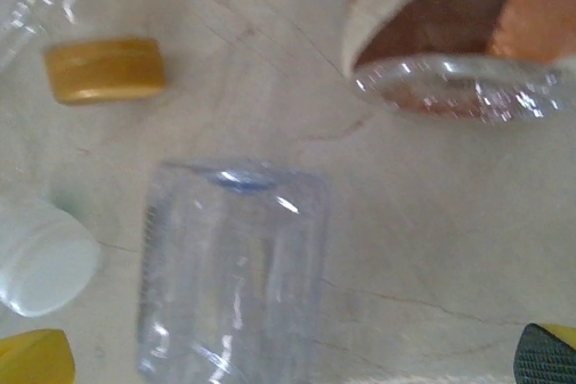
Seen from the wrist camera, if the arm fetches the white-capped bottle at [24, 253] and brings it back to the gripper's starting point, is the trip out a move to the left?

yes

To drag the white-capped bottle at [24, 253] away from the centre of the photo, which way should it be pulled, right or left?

left

